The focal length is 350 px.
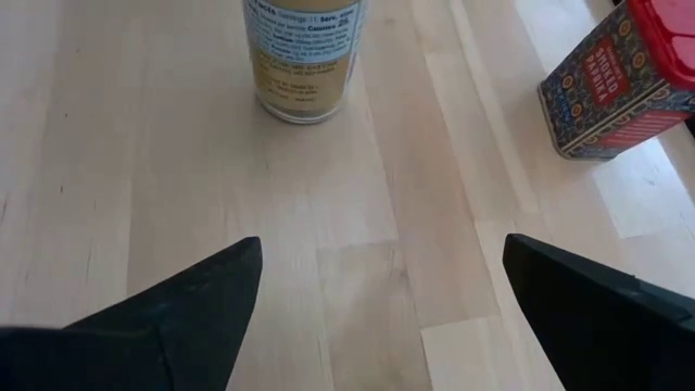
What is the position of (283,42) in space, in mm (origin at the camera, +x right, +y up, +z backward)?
(-29, 70, -160)

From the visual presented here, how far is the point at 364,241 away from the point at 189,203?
0.097 meters

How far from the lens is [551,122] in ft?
0.790

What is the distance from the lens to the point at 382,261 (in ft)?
0.630

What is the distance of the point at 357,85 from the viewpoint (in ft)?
0.769

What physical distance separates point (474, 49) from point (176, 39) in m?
0.209

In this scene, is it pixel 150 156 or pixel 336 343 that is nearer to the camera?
pixel 336 343

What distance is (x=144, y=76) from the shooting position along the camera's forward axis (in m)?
0.215

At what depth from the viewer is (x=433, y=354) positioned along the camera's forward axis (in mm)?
178

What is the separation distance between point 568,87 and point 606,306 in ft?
0.682

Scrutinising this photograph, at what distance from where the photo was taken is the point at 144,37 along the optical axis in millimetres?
225

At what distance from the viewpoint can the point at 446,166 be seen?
0.220 m

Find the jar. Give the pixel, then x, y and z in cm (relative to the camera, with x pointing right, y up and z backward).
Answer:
(302, 54), at (-2.1, 6.7, -16.5)

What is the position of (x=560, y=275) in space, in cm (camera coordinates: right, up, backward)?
(5.0, -1.8, -8.2)

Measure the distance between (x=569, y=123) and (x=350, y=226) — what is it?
158mm

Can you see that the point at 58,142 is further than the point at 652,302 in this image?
Yes

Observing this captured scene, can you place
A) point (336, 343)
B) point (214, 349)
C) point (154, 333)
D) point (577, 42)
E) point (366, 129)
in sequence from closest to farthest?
point (154, 333) → point (214, 349) → point (336, 343) → point (366, 129) → point (577, 42)

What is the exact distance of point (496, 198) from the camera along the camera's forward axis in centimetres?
21.7
